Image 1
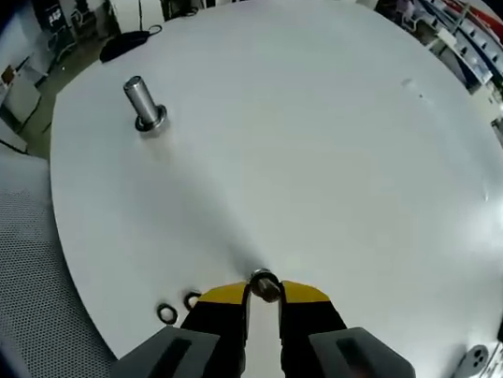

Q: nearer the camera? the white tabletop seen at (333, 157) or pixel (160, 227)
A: pixel (160, 227)
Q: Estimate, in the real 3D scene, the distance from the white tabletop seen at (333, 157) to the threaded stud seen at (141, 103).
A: around 18.6 cm
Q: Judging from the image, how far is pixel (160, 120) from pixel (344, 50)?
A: around 32.4 cm
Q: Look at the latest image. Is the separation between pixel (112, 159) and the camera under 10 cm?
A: no
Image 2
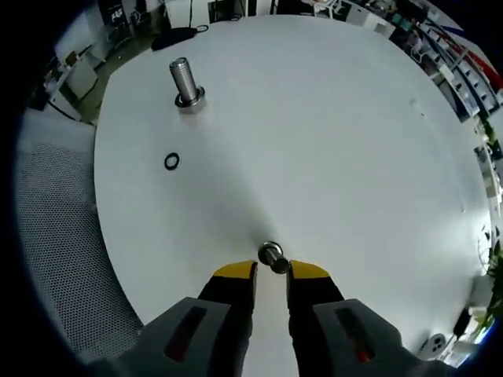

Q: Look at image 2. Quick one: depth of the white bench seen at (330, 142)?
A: around 16.4 cm
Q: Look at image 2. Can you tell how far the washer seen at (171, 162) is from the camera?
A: around 14.7 cm
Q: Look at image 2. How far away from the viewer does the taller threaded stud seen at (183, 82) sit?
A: around 12.4 cm
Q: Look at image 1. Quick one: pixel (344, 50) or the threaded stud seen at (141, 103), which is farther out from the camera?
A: pixel (344, 50)
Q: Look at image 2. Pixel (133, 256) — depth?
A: around 11.9 cm
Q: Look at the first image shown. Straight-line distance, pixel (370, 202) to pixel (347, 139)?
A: around 7.1 cm
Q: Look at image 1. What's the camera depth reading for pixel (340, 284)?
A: around 13.8 cm
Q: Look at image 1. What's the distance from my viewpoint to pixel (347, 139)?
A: around 18.8 cm
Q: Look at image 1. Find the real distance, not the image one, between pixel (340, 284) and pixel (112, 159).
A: around 25.1 cm
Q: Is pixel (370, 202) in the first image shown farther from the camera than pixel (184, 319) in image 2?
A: yes
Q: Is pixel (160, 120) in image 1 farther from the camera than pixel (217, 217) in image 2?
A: yes
